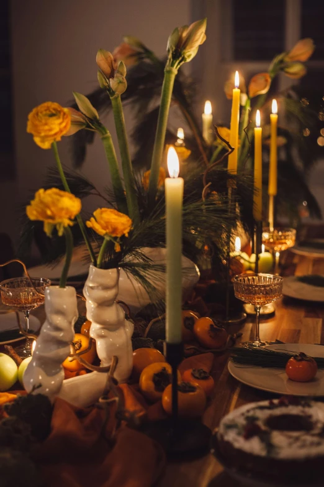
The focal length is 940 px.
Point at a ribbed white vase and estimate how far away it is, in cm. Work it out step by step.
Pixel: (108, 321)
Endpoints: (95, 267), (123, 380)
Size in pixels = sqrt((123 - 95)^2 + (380 - 267)^2) = 116 px
Real size ≈ 18.8 cm
Distance from the camera = focal length * real size / size in pixels = 940 * 18.8 / 116 = 152.3 cm
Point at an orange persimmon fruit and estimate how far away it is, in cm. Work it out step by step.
Pixel: (185, 400)
Endpoints: (162, 397), (205, 402)
Size in pixels = sqrt((205 - 162)^2 + (402 - 397)^2) = 43 px
Real size ≈ 6.7 cm
Distance from the camera = focal length * real size / size in pixels = 940 * 6.7 / 43 = 146.5 cm
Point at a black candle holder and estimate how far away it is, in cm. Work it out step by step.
Pixel: (178, 428)
Endpoints: (167, 342), (184, 459)
Size in pixels = sqrt((184 - 167)^2 + (459 - 342)^2) = 118 px
Real size ≈ 17.2 cm
Distance from the camera = focal length * real size / size in pixels = 940 * 17.2 / 118 = 137.0 cm
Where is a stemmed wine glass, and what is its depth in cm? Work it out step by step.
Pixel: (257, 295)
Endpoints: (255, 346), (259, 273)
Size in pixels = sqrt((259 - 255)^2 + (346 - 273)^2) = 73 px
Real size ≈ 13.4 cm
Distance from the camera = focal length * real size / size in pixels = 940 * 13.4 / 73 = 172.5 cm
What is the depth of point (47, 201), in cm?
133.3
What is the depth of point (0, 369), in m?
1.556
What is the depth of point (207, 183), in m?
2.015
